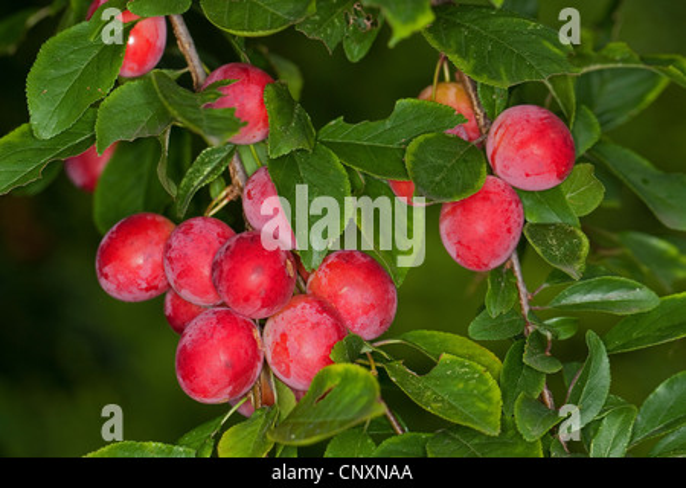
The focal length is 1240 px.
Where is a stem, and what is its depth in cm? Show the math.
Location: (188, 51)
Opposite edges: (174, 16), (201, 86)
Size in the image = sqrt((201 - 174)**2 + (86 - 16)**2) = 75 px
Actual size ~ 2.6 cm
Depth = focal length * actual size / size in the image = 1240 * 2.6 / 75 = 43.0 cm
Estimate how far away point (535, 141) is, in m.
0.427
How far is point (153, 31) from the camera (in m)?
0.437
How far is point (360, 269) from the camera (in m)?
0.431
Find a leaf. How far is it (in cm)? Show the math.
Location: (497, 44)
Opposite edges: (429, 26), (572, 67)
Size in the image = sqrt((572 - 429)**2 + (67 - 26)**2) = 149 px
Actual size ~ 4.9 cm
Depth = focal length * actual size / size in the image = 1240 * 4.9 / 149 = 40.8 cm
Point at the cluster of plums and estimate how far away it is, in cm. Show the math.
Location: (511, 165)
Opposite edges: (464, 266), (526, 105)
Size in the image = sqrt((526 - 464)**2 + (266 - 105)**2) = 173 px
Actual size ~ 6.0 cm
Depth = focal length * actual size / size in the image = 1240 * 6.0 / 173 = 43.0 cm
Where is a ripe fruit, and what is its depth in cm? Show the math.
Location: (302, 339)
Opposite edges: (284, 382), (319, 299)
Size in the image = sqrt((319 - 284)**2 + (382 - 299)**2) = 90 px
Actual size ~ 3.0 cm
Depth = focal length * actual size / size in the image = 1240 * 3.0 / 90 = 41.3 cm
